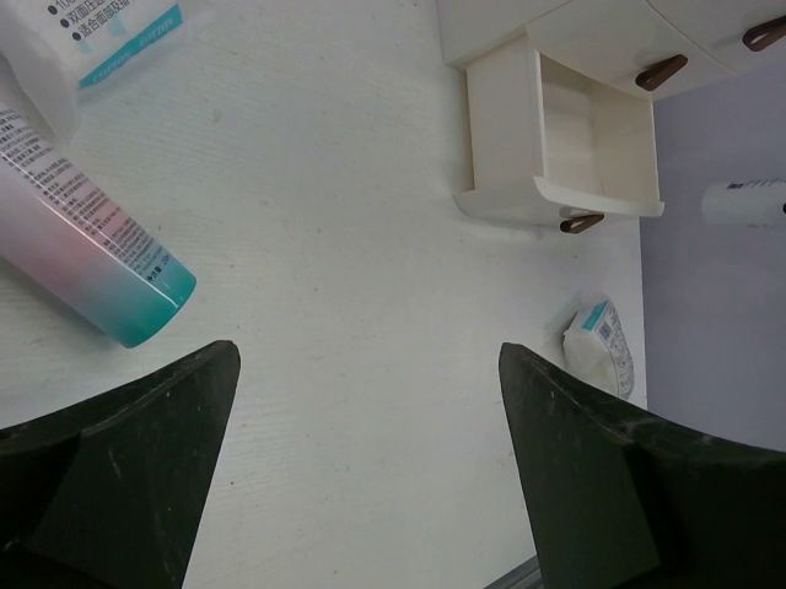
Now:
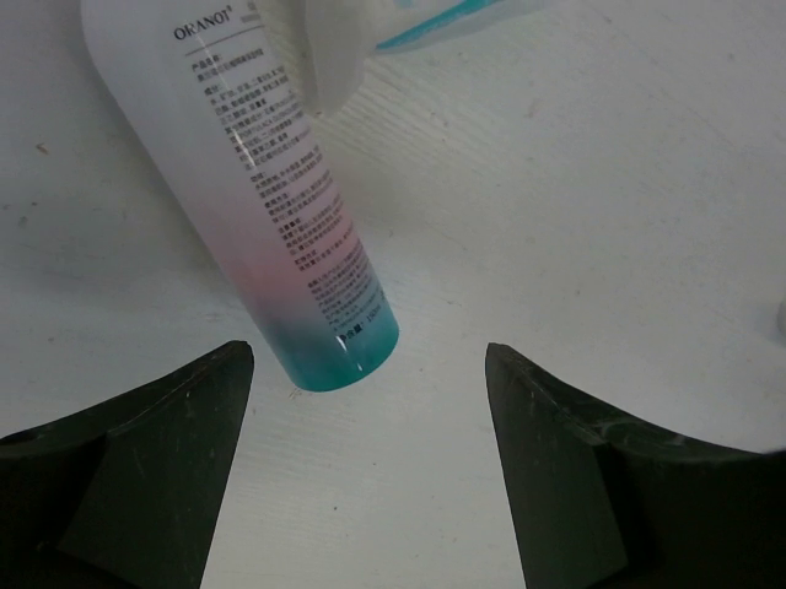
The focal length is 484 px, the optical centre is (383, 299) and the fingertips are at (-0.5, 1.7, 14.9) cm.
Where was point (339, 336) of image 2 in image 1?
[146, 279]
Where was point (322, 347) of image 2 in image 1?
[136, 293]
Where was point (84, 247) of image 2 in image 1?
out of view
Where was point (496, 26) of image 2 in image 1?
[162, 71]
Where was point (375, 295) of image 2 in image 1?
[161, 248]
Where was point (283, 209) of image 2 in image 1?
[59, 193]
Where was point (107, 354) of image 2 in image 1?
out of view
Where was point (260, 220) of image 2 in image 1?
[44, 205]
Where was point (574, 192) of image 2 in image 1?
[275, 161]
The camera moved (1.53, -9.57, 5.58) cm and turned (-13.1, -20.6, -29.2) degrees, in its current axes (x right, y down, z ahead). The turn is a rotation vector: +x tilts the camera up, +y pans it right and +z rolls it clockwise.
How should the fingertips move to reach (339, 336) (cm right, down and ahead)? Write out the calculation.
In image 1: (146, 279)
Lens distortion: small
Without the rotation = (146, 279) rotated by (13.1, 20.6, 29.2) degrees = (388, 107)
Shift in y = 107 - 336 = -229 px
Pixels from centre = 107 - 299 = -192 px
Depth = (focal length * move down - pixels from centre * move ahead) / shift = (484 * (-9.57) - (-192) * 5.58) / (-229) = (-4631.88 - (-1071.36)) / (-229) = -3560.52 / (-229) = 15.5 cm
Right of the camera = (x - centre x) * depth / focal length = (339 - 383) * 15.5 / 484 = -1.4 cm
Down from the camera = (y - centre y) * depth / focal length = (336 - 299) * 15.5 / 484 = 1.2 cm
From the fingertips = (right, down, depth) - fingertips = (-1.4, 1.2, 15.5) - (-0.5, 1.7, 14.9) = (-0.9, -0.5, 0.6) cm
Would the fingertips close on that exact spot? maybe
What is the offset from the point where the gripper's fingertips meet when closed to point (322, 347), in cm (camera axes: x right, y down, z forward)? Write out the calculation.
In image 1: (136, 293)
Lens distortion: small
Without the rotation = (136, 293) rotated by (13.1, 20.6, 29.2) degrees = (374, 117)
Shift in y = 117 - 347 = -230 px
Pixels from centre = 117 - 299 = -182 px
Depth = (focal length * move down - pixels from centre * move ahead) / shift = (484 * (-9.57) - (-182) * 5.58) / (-230) = (-4631.88 - (-1015.56)) / (-230) = -3616.32 / (-230) = 15.7 cm
Right of the camera = (x - centre x) * depth / focal length = (322 - 383) * 15.7 / 484 = -2.0 cm
Down from the camera = (y - centre y) * depth / focal length = (347 - 299) * 15.7 / 484 = 1.6 cm
From the fingertips = (right, down, depth) - fingertips = (-2.0, 1.6, 15.7) - (-0.5, 1.7, 14.9) = (-1.5, -0.1, 0.8) cm
Would the fingertips close on that exact spot? maybe
